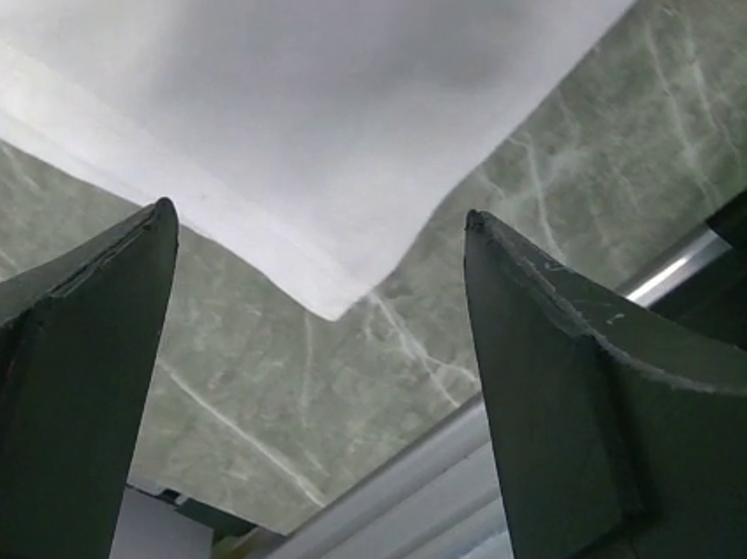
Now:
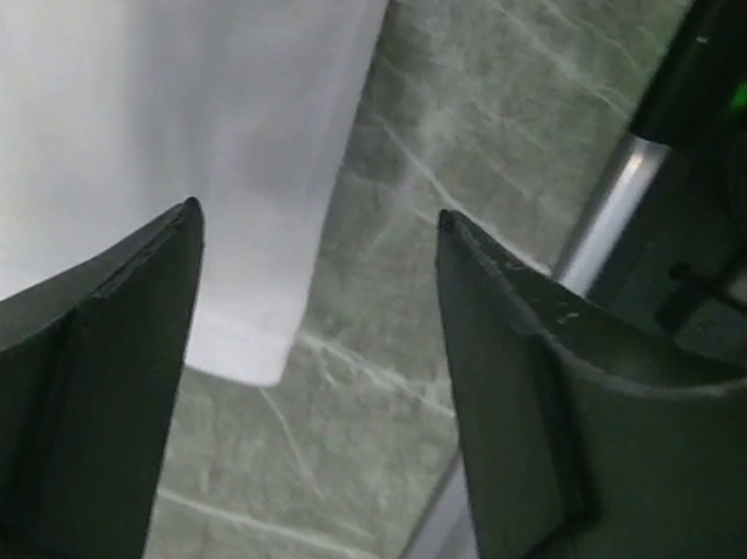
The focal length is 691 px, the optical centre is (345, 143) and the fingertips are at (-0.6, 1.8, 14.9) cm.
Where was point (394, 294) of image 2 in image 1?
[459, 281]
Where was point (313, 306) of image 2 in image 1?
[397, 267]
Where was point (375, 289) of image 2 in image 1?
[446, 272]
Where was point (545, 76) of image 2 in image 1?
[670, 155]
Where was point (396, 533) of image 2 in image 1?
[347, 477]
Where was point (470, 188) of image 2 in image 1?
[564, 220]
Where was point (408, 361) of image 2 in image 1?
[438, 340]
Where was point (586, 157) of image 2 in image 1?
[664, 230]
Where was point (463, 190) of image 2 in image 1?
[558, 219]
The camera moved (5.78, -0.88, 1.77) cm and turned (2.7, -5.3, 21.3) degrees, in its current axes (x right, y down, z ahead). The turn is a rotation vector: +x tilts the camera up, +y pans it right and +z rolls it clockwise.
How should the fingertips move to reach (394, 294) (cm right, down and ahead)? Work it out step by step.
Match in image 1: (459, 281)
Lens distortion: small
With the camera's turn undone = (459, 281) rotated by (-2.7, 5.3, -21.3) degrees = (576, 253)
Parallax in x = 576 - 394 = 182 px
Pixels from centre = 576 - 345 = 231 px
Depth = (focal length * move right - pixels from centre * move ahead) / parallax = (691 * 5.78 - 231 * 1.77) / 182 = (3993.98 - 408.87) / 182 = 3585.11 / 182 = 19.7 cm
Right of the camera = (x - centre x) * depth / focal length = (394 - 345) * 19.7 / 691 = 1.4 cm
Down from the camera = (y - centre y) * depth / focal length = (294 - 143) * 19.7 / 691 = 4.3 cm
Offset = (right, down, depth) - fingertips = (1.4, 4.3, 19.7) - (-0.6, 1.8, 14.9) = (2.0, 2.5, 4.8) cm
Would the fingertips close on that exact spot? no
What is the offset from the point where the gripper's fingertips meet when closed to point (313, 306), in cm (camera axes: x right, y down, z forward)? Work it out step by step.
Match in image 1: (397, 267)
Lens distortion: small
With the camera's turn undone = (397, 267) rotated by (-2.7, 5.3, -21.3) degrees = (510, 262)
Parallax in x = 510 - 313 = 197 px
Pixels from centre = 510 - 345 = 165 px
Depth = (focal length * move right - pixels from centre * move ahead) / parallax = (691 * 5.78 - 165 * 1.77) / 197 = (3993.98 - 292.05) / 197 = 3701.93 / 197 = 18.8 cm
Right of the camera = (x - centre x) * depth / focal length = (313 - 345) * 18.8 / 691 = -0.9 cm
Down from the camera = (y - centre y) * depth / focal length = (306 - 143) * 18.8 / 691 = 4.4 cm
Offset = (right, down, depth) - fingertips = (-0.9, 4.4, 18.8) - (-0.6, 1.8, 14.9) = (-0.3, 2.6, 3.9) cm
Would the fingertips close on that exact spot? no
